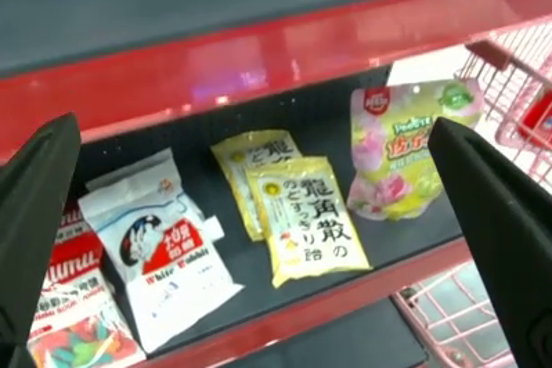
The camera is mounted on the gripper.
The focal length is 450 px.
[request] Edge to edge, how wide is the white candy bag near <139, 212>? Round it.
[reply] 12 cm
[request] How long is the white candy bag near <139, 212>, measured along its longest visible side? Round it.
[reply] 21 cm
